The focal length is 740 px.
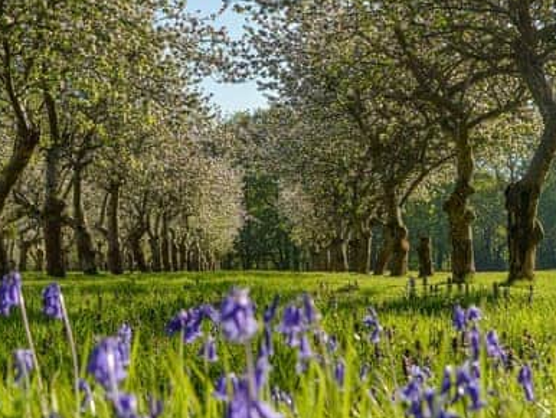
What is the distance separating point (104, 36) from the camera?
19589 millimetres

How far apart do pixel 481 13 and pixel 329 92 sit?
478 inches

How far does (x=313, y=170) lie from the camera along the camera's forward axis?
145ft

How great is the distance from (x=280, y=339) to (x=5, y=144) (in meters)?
45.1

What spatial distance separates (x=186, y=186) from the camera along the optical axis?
57.8 metres

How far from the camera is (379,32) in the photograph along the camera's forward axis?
23.6m

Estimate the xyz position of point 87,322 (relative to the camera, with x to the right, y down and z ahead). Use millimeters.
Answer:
(-2325, 1372, 9074)

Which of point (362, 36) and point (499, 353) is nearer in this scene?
point (499, 353)

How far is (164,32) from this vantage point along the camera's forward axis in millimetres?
23721

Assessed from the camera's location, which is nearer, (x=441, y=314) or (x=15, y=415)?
(x=15, y=415)

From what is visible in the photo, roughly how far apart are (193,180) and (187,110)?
28.0 metres

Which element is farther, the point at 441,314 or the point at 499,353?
the point at 441,314

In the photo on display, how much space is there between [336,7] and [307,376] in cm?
2493

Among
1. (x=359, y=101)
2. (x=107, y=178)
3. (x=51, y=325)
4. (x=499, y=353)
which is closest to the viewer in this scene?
(x=499, y=353)

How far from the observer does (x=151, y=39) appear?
21.1 m

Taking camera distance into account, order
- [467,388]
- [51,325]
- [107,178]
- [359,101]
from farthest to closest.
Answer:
[107,178] → [359,101] → [51,325] → [467,388]

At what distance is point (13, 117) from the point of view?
86.6ft

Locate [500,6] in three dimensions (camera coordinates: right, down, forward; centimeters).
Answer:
(619, -563, 2025)

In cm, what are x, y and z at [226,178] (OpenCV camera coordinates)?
(-499, -304, 7189)

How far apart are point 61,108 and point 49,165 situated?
8.84ft

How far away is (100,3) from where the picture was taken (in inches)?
712

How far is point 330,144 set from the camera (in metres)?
40.5

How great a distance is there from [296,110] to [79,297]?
76.2ft
